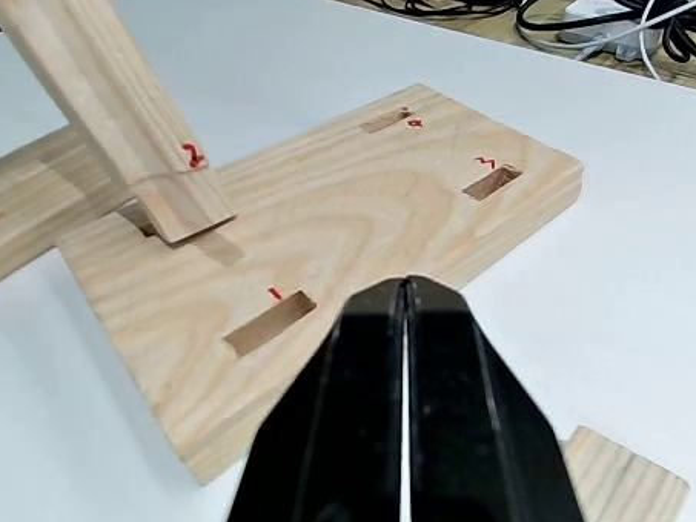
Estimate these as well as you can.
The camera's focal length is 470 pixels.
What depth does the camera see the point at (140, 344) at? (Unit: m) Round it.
About 0.19 m.
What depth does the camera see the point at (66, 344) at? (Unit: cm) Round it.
Maybe 22 cm.
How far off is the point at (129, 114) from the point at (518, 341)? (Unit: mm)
189 mm or so.
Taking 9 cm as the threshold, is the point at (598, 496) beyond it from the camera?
yes
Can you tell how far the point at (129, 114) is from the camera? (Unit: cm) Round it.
Around 21 cm.
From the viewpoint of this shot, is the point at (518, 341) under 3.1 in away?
no
